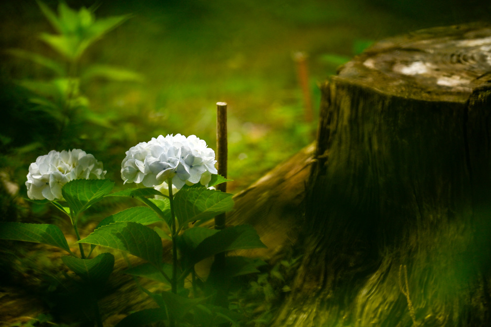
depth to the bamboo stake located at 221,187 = 98.5 cm
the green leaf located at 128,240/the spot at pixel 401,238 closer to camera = the green leaf located at 128,240
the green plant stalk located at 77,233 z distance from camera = 82.7 cm
